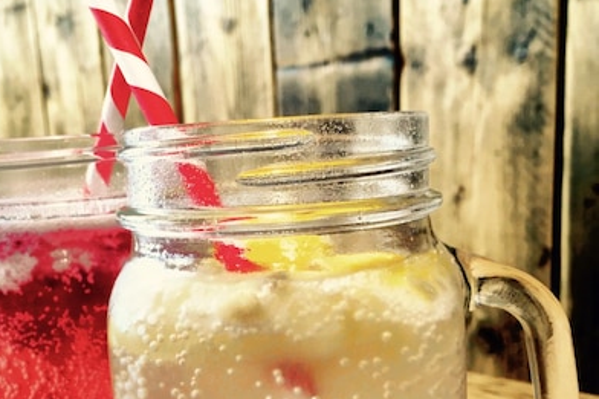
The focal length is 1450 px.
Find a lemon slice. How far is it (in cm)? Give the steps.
Position in the image: (314, 256)
Opposite edges: (245, 249), (399, 262)
Apparent size = √((399 − 245)² + (262 − 249)²) = 155 px
Physical size ≈ 3.5 cm
Depth = focal length × physical size ÷ apparent size = 1450 × 3.5 ÷ 155 = 32.7 cm
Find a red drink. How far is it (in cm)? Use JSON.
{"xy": [37, 381], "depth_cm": 39.1}
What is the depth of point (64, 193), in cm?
39.9
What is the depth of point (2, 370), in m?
0.39
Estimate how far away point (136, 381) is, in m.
0.34
